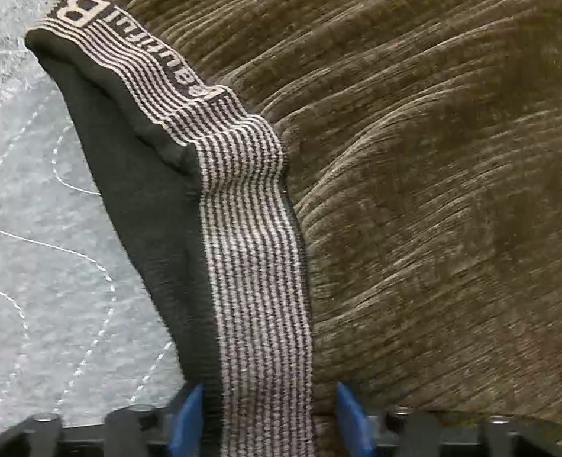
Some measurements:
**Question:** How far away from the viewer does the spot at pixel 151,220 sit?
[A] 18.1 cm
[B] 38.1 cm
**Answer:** A

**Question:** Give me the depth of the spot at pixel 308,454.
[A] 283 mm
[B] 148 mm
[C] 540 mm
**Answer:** B

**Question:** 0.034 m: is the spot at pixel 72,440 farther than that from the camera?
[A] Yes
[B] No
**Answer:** A

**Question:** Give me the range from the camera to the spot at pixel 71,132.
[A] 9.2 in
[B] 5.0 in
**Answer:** A

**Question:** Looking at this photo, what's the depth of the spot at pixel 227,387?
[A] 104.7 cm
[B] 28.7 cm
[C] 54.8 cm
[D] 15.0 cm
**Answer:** D

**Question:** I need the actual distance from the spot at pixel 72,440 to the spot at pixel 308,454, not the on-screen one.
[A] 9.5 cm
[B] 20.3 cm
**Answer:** A

